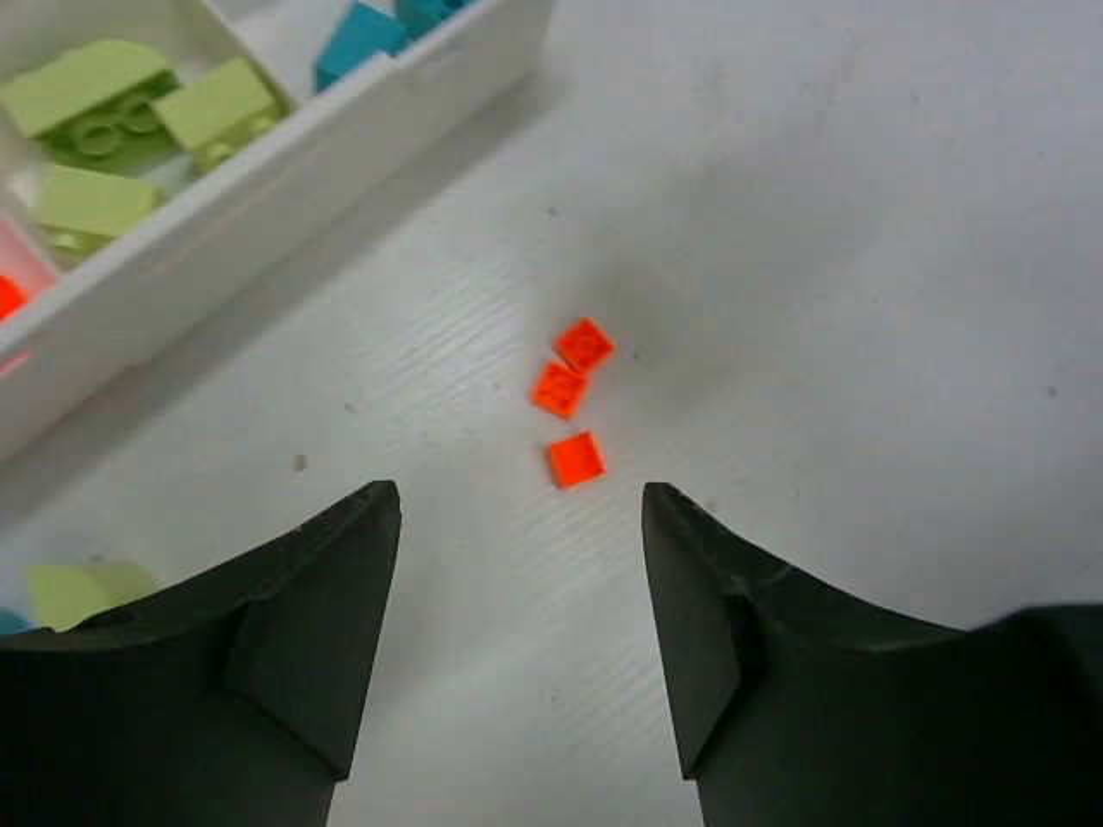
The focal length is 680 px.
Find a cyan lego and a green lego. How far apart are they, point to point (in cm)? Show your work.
Cyan lego: at (366, 33), depth ≈ 21.9 cm
Green lego: at (216, 116), depth ≈ 20.6 cm
Offset across the image ≈ 5.4 cm
Depth offset = 21.9 − 20.6 = 1.3 cm
Straight-line distance = √(offset across the image² + depth offset²) = √(5.4² + 1.3²) = 5.6 cm
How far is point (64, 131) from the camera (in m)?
0.205
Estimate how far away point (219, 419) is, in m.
0.227
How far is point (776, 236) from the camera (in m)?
0.264
